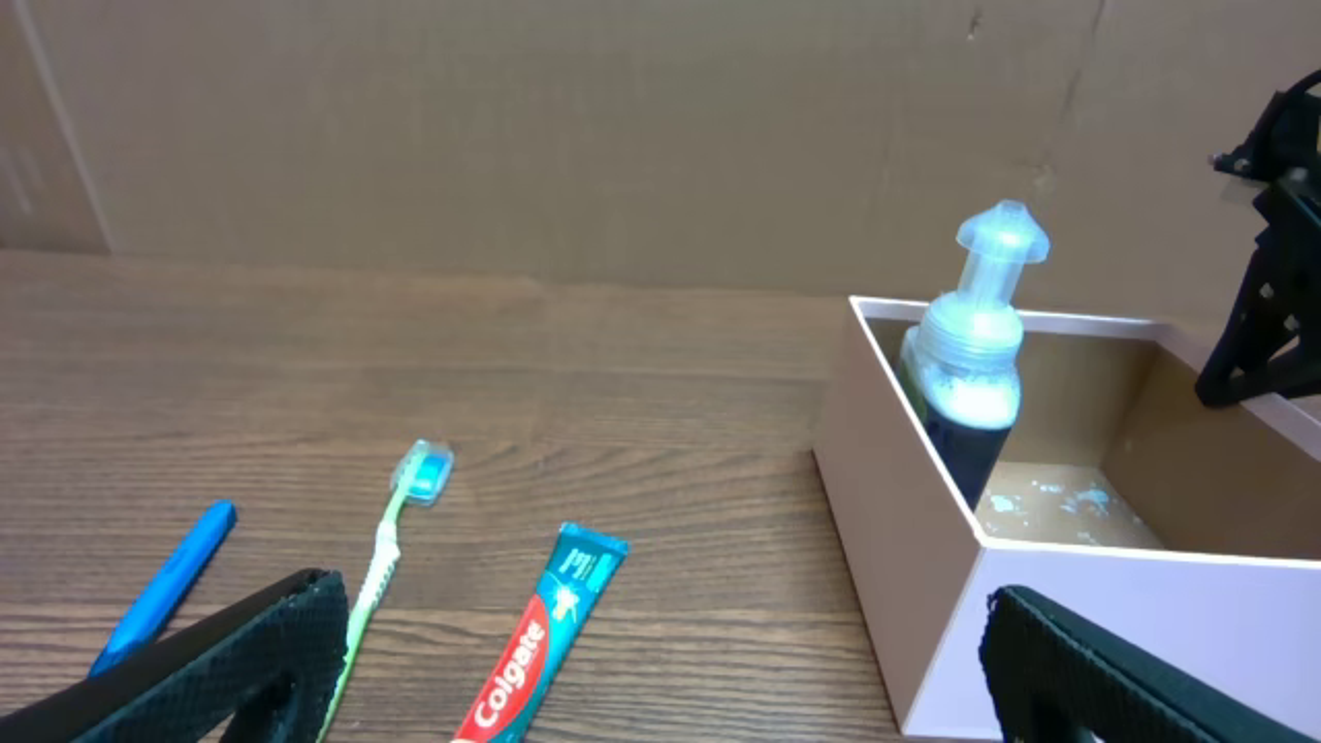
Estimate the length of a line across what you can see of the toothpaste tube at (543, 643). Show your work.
True size ≈ 2.2 cm
Endpoints: (516, 630), (565, 655)
Size in pixels = √((565 − 516)² + (655 − 630)²) = 55 px
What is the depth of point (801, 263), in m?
0.61
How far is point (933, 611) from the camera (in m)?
0.24
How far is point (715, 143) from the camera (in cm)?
55.5
